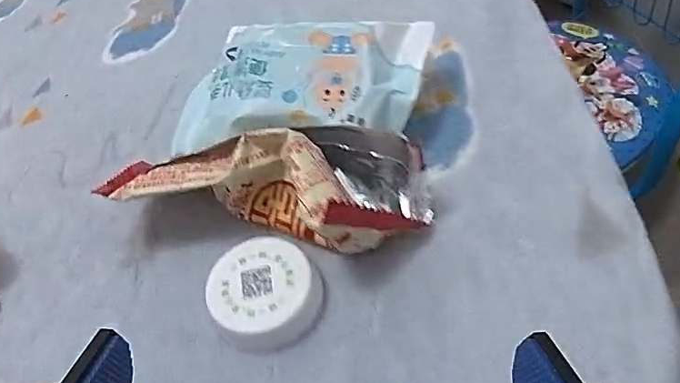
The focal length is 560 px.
Prompt: Is the small white cap at (x=265, y=287) narrow enough to fit in the gripper, which opens to 69 mm?
1: No
2: Yes
Response: 2

Prompt: If the small white cap at (x=265, y=287) had to go to where the pale blue snack bag at (x=279, y=74) is, what would the move be in the camera's left/right, up/down and forward/back directions?
1: right: 1 mm, up: 79 mm and forward: 42 mm
2: right: 1 mm, down: 79 mm and forward: 42 mm
Response: 1

